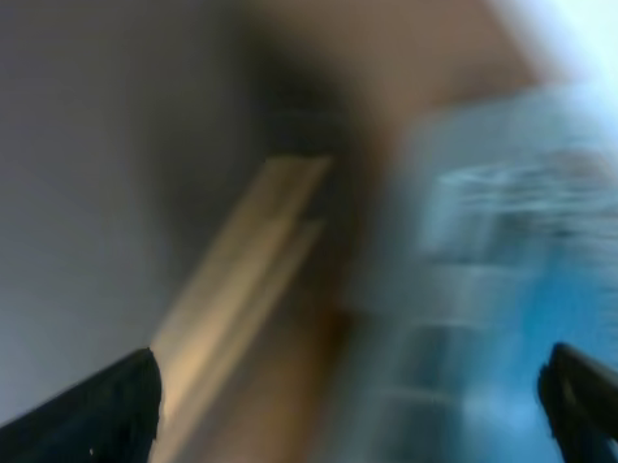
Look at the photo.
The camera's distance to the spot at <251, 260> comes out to 9.4 inches.
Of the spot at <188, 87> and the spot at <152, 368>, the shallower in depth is the spot at <152, 368>.
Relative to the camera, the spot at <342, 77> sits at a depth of 10.5 inches.
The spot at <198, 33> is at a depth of 9.0 inches.
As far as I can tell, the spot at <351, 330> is 10.6 inches from the camera.
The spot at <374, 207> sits 10.9 inches from the camera.
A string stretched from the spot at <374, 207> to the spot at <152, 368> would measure 7.9 inches.
